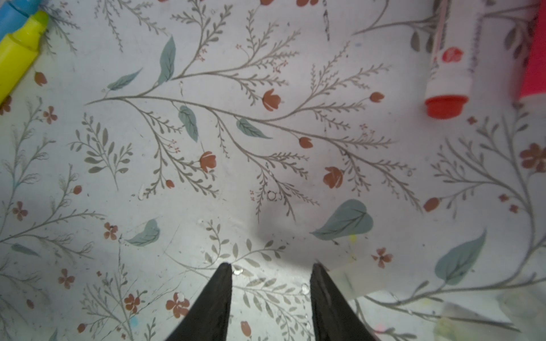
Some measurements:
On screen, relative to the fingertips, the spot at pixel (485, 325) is lower.
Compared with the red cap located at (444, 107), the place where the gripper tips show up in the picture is lower.
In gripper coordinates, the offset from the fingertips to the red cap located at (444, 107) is 3.3in right, 2.8in up and 1.2in forward.
